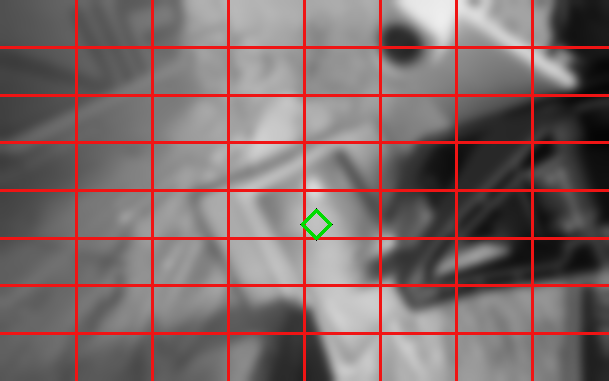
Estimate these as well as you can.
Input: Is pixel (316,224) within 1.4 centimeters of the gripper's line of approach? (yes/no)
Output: no
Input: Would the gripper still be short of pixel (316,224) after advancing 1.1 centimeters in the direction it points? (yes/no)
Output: yes
